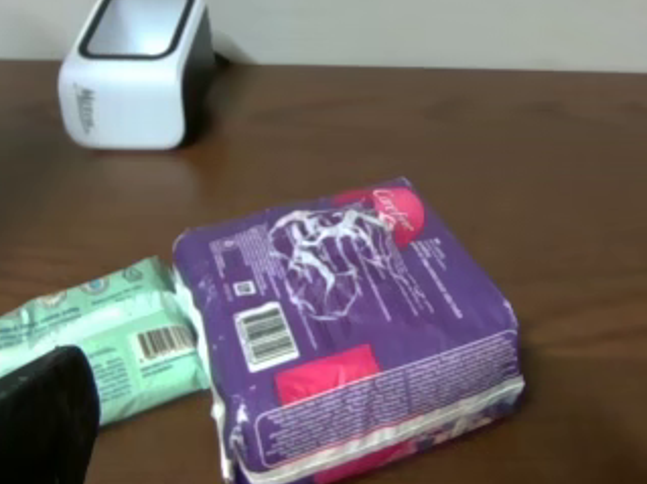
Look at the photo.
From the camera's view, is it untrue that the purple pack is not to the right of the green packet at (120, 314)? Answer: Yes.
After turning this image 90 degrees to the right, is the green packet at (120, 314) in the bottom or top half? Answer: Top.
